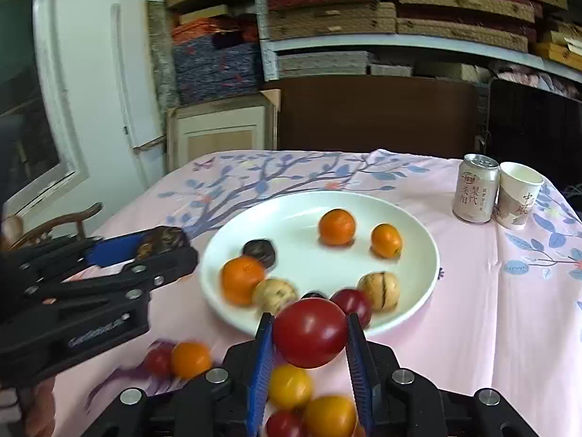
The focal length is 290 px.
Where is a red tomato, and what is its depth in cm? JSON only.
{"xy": [353, 303], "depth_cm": 23.1}
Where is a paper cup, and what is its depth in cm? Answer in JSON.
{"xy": [518, 201], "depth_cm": 32.9}
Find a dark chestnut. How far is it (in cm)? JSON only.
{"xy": [260, 251], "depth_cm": 31.9}
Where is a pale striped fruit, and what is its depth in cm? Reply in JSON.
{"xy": [379, 289], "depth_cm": 24.6}
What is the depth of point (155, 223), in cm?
45.2
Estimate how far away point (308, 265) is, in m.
0.334
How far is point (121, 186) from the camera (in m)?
1.221
